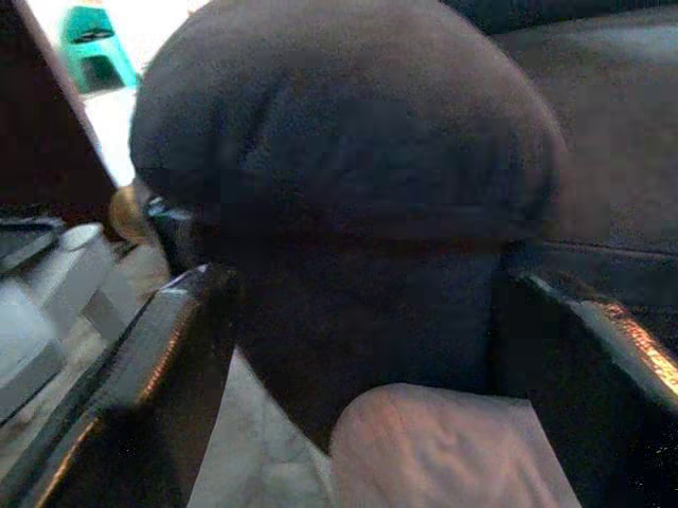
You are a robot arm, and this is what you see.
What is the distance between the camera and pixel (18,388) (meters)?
I'd say 0.327 meters.
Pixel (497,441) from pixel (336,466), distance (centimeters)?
Close to 12.2 centimeters.
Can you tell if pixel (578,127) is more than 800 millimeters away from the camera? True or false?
False.
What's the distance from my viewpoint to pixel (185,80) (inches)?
Roughly 8.0 inches.
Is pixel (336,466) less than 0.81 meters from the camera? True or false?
True.
